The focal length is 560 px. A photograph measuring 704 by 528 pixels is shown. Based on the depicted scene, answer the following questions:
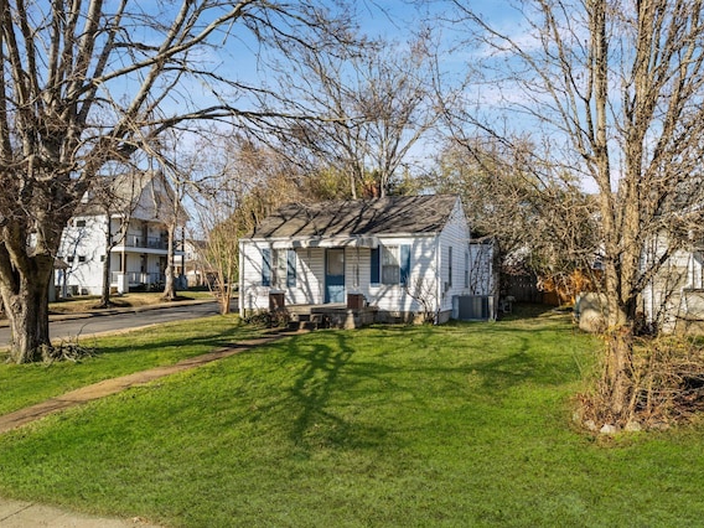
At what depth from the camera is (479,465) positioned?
5.95 metres

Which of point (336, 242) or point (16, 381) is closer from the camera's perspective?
point (16, 381)

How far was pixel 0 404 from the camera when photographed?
8.89 metres

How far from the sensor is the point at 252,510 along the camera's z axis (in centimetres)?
499

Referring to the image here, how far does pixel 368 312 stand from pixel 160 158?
9.54 metres

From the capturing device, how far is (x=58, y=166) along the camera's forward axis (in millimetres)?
10325

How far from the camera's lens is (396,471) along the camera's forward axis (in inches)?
230

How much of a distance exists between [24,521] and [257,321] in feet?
45.0

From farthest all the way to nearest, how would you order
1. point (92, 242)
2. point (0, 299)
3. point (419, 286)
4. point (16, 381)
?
point (92, 242)
point (0, 299)
point (419, 286)
point (16, 381)

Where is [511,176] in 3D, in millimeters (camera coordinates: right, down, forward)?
(2093, -1149, 7308)

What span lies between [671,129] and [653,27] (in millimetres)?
1268

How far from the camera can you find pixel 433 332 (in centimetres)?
1473

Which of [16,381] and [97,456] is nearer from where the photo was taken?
[97,456]

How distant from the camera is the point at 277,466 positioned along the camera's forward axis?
6119 millimetres

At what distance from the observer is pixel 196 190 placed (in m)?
8.80

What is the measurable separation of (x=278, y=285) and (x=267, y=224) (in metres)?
2.70

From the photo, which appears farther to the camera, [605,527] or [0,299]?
[0,299]

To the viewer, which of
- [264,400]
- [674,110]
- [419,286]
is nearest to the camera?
[674,110]

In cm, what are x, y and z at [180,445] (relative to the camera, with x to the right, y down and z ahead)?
(-212, 224, 688)

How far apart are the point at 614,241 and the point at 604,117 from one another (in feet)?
5.34

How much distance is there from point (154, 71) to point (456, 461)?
30.3ft

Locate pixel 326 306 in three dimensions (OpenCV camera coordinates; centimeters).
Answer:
(-81, 136, 1763)

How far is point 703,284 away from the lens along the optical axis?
46.9 feet
